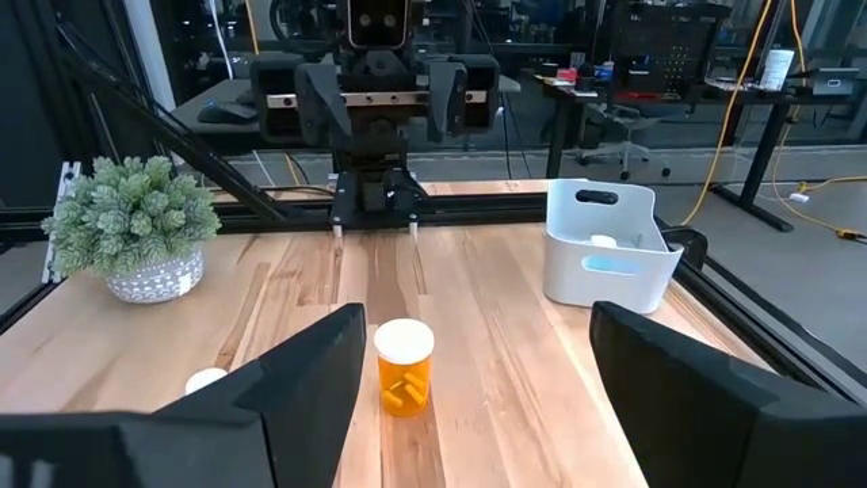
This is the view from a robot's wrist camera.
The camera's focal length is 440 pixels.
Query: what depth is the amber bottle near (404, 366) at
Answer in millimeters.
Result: Roughly 321 millimeters
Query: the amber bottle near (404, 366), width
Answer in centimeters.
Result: Roughly 3.8 centimeters
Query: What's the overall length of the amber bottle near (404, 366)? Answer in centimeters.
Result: Roughly 7.7 centimeters
